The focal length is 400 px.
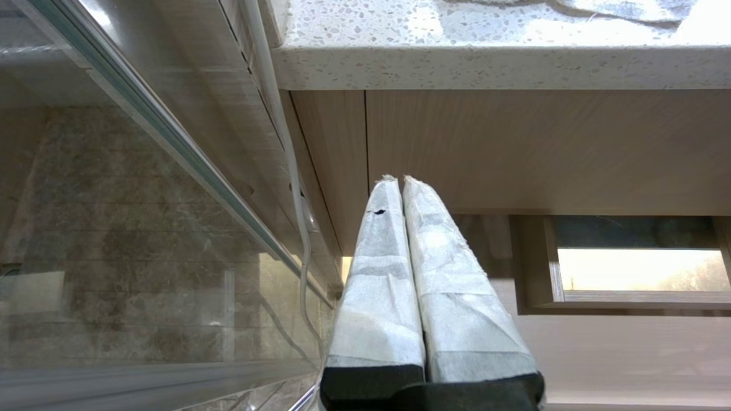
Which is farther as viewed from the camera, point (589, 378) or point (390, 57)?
point (589, 378)

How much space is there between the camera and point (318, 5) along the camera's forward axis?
218 mm

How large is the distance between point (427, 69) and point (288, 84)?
80 millimetres

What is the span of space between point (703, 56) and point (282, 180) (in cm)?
27.2

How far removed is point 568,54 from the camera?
0.701 ft

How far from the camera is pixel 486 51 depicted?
0.21 m

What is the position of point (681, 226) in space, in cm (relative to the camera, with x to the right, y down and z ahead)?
(58.0, 3.9, 73.4)

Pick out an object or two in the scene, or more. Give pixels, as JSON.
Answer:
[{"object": "glass panel", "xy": [122, 231]}]

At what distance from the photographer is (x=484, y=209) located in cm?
52.8

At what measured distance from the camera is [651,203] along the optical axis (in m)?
0.50

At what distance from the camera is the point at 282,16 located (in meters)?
0.20

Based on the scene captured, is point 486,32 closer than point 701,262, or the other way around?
point 486,32

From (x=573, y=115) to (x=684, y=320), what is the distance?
1.914 feet

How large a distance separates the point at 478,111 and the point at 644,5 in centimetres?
11.6

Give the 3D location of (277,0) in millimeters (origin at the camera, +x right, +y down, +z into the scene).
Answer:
(-45, -101, 196)

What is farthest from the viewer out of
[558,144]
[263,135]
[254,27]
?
[558,144]

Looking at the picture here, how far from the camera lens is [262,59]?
7.67 inches

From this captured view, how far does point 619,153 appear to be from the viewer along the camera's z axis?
1.206 ft
